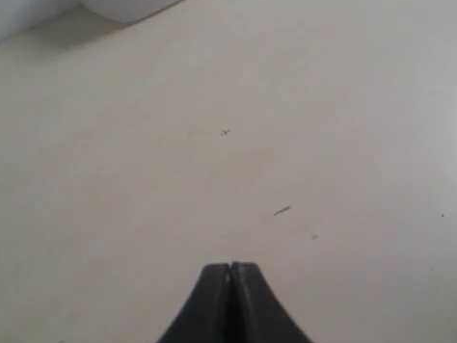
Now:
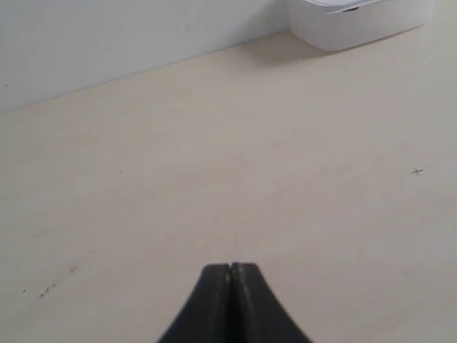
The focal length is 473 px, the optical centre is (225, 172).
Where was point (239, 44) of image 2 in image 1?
[29, 29]
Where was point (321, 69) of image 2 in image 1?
[122, 43]
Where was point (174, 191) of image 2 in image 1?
out of view
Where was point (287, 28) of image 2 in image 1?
[81, 3]
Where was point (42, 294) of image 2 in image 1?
out of view
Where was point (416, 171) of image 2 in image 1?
[224, 132]
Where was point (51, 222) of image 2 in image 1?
out of view
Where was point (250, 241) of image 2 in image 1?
[68, 249]
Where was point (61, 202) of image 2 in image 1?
out of view
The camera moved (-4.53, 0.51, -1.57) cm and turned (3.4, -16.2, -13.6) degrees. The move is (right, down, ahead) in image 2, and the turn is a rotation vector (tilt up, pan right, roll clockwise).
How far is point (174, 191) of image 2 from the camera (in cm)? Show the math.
Same point in image 1: out of view, so can't triangulate
Depth ≈ 44.1 cm
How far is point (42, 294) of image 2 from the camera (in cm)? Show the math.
Same point in image 1: out of view, so can't triangulate
Depth ≈ 36.1 cm
